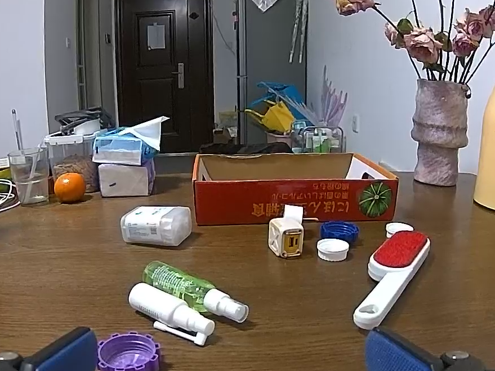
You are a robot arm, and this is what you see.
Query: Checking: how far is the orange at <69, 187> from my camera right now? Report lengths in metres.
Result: 0.772
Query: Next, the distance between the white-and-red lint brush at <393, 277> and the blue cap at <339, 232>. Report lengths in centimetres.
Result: 14.3
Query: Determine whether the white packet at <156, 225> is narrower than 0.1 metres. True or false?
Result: true
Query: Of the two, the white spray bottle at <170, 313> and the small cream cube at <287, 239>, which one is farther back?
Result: small cream cube
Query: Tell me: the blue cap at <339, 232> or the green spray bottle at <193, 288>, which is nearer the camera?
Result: green spray bottle
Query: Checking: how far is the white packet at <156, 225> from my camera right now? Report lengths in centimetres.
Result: 55.9
